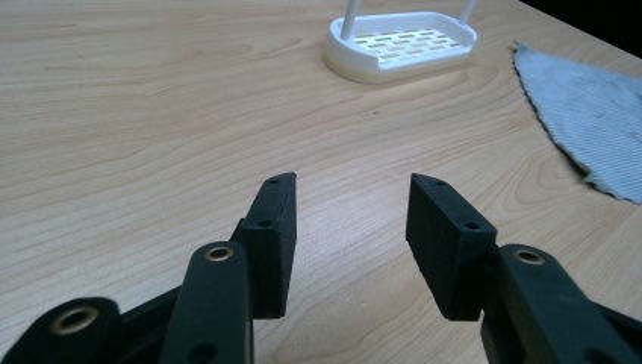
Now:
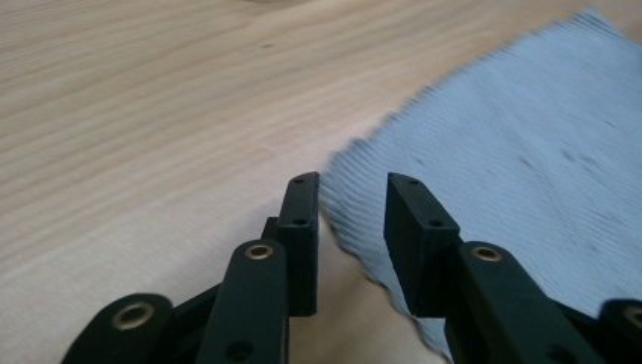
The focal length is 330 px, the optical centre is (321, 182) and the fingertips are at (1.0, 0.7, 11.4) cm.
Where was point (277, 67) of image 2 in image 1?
[386, 126]
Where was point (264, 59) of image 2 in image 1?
[376, 121]
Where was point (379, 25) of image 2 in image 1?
[444, 104]
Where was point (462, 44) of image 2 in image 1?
[502, 121]
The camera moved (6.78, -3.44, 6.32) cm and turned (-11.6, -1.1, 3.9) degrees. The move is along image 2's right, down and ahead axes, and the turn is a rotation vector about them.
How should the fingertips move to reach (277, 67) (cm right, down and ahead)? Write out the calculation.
In image 1: (386, 126)
Lens distortion: small
Corrected for the turn = (386, 126) rotated by (11.6, 1.1, -3.9) degrees = (390, 49)
Parallax in x = 390 - 277 = 113 px
Pixels from centre = 390 - 321 = 69 px
Depth = (focal length · move right - pixels from centre · move ahead) / parallax = (330 · 6.78 - 69 · 6.32) / 113 = (2237.4 - 436.08) / 113 = 1801.32 / 113 = 15.9 cm
Right of the camera = (x - centre x) · depth / focal length = (277 - 321) · 15.9 / 330 = -2.1 cm
Down from the camera = (y - centre y) · depth / focal length = (67 - 182) · 15.9 / 330 = -5.5 cm
Offset = (right, down, depth) - fingertips = (-2.1, -5.5, 15.9) - (1.0, 0.7, 11.4) = (-3.1, -6.2, 4.5) cm
Is that point where the fingertips would close? no
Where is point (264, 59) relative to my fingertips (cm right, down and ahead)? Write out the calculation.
In image 1: (376, 121)
Lens distortion: small
Corrected for the turn = (376, 121) rotated by (11.6, 1.1, -3.9) degrees = (379, 44)
Parallax in x = 379 - 264 = 115 px
Pixels from centre = 379 - 321 = 58 px
Depth = (focal length · move right - pixels from centre · move ahead) / parallax = (330 · 6.78 - 58 · 6.32) / 115 = (2237.4 - 366.56) / 115 = 1870.84 / 115 = 16.3 cm
Right of the camera = (x - centre x) · depth / focal length = (264 - 321) · 16.3 / 330 = -2.8 cm
Down from the camera = (y - centre y) · depth / focal length = (59 - 182) · 16.3 / 330 = -6.1 cm
Offset = (right, down, depth) - fingertips = (-2.8, -6.1, 16.3) - (1.0, 0.7, 11.4) = (-3.8, -6.8, 4.9) cm
Is that point where the fingertips would close? no
